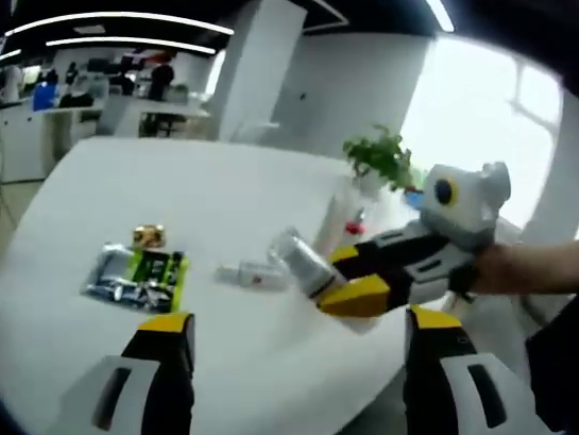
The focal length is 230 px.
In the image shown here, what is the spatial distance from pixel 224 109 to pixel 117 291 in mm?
2823

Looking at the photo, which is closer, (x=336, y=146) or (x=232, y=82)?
(x=232, y=82)

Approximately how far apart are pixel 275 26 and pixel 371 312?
10.797 ft

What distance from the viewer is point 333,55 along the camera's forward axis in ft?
9.124

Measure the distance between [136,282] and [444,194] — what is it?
39.2 centimetres

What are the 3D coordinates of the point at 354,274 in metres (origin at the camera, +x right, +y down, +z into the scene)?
(0.055, 0.049, 0.182)

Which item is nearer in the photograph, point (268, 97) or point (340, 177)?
point (340, 177)

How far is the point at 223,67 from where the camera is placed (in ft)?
8.411

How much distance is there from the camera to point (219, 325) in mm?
267

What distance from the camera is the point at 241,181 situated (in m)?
0.735

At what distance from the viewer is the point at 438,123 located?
6.421ft

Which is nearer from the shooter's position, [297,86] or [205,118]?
[205,118]

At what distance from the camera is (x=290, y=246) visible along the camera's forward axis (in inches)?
5.93

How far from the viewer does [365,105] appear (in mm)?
2586

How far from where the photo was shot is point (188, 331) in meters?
0.088

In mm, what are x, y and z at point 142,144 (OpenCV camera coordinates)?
(-650, -315, 807)

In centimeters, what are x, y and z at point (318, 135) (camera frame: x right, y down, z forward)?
(42.5, -122.3, 321.6)

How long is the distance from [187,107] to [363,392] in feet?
10.318

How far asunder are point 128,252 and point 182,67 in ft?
16.001

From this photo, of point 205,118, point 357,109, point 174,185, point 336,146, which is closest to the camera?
point 174,185

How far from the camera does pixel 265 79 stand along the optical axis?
8.585 feet

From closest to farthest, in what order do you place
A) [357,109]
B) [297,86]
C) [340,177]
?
[340,177], [357,109], [297,86]

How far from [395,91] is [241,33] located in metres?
2.151
